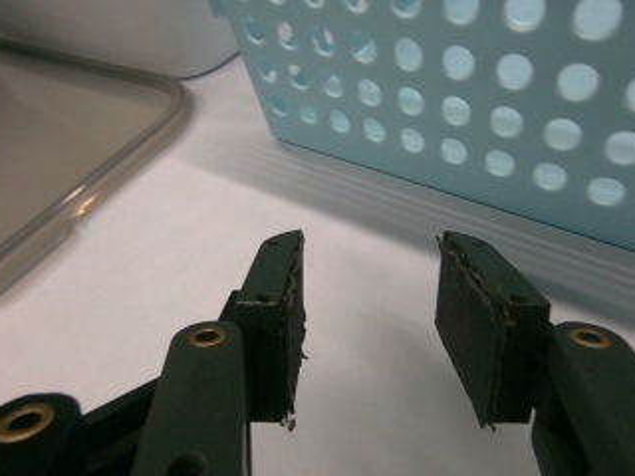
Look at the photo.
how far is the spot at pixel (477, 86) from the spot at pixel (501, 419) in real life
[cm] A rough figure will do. 9 centimetres
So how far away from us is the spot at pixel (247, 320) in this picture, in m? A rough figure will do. 0.07 metres, roughly.
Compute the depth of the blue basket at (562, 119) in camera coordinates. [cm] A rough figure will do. The blue basket at (562, 119) sits about 11 centimetres away.
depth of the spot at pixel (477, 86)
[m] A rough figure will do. Around 0.12 metres.
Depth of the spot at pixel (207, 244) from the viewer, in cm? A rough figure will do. 16 centimetres.
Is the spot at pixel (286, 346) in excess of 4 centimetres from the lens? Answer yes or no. yes
